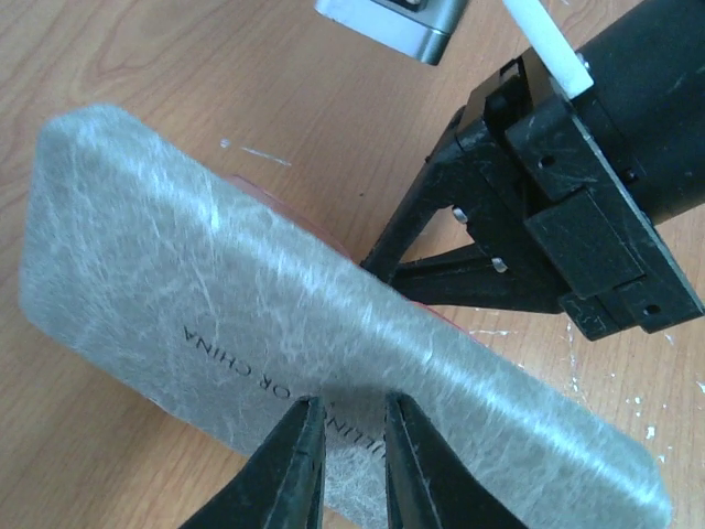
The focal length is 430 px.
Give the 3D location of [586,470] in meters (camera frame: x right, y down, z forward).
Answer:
(0.052, 0.045, 0.093)

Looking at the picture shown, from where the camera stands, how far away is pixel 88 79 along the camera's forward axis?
0.619 feet

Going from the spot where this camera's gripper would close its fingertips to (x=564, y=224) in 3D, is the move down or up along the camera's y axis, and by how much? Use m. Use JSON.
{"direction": "up", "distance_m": 0.044}

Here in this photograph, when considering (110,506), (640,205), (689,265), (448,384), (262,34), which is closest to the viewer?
(448,384)

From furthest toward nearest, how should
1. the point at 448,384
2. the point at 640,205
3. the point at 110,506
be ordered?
the point at 110,506, the point at 640,205, the point at 448,384

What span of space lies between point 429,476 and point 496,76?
0.444ft

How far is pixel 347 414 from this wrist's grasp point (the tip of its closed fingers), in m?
0.005

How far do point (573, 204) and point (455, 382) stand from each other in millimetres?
47

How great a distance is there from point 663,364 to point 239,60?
0.270 metres

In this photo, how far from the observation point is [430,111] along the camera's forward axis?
0.239m

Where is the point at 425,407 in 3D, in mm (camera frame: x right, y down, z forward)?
(17, 30, 93)

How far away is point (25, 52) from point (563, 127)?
0.217 metres

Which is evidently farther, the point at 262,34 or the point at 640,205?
the point at 262,34

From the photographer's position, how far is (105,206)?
0.089 meters

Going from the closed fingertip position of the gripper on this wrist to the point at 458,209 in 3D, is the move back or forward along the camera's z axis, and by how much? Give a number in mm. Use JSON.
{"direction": "forward", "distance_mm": 35}

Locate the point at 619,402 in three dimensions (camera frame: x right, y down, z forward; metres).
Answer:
(0.133, 0.067, 0.209)

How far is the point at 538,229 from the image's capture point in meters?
0.100

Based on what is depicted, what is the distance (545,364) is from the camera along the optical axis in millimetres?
205

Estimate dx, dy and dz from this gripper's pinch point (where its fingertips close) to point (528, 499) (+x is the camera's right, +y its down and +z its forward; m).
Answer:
(0.040, 0.018, 0.002)

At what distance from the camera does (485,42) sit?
0.272 m

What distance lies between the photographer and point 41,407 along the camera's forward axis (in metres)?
0.144

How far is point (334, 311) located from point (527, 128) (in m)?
0.056

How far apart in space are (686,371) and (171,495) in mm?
255

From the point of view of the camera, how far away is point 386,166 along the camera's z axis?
0.218 meters

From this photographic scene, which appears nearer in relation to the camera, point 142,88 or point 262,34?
point 142,88

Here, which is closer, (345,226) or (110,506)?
(110,506)

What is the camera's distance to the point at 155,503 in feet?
0.474
